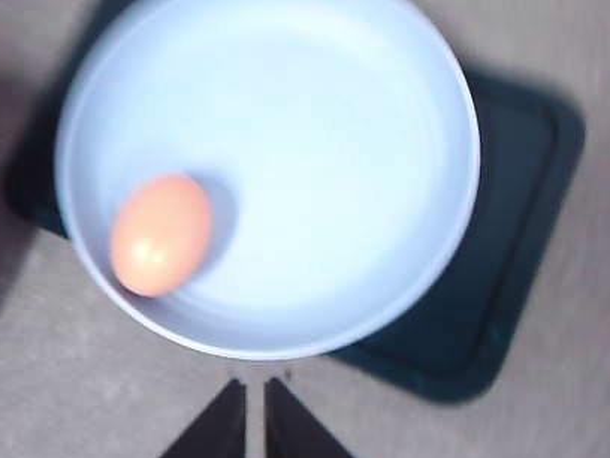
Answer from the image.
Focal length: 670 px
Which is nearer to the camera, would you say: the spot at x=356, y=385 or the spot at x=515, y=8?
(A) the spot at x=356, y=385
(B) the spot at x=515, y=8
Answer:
(A)
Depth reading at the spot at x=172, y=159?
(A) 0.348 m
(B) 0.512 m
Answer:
(A)
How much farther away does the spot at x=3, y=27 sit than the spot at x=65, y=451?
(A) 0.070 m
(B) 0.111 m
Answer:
(A)
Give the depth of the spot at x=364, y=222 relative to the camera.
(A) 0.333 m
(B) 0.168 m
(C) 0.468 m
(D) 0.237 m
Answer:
(A)
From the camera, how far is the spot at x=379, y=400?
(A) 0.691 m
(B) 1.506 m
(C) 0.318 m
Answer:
(C)
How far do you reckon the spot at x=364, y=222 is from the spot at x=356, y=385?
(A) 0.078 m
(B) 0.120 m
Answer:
(A)
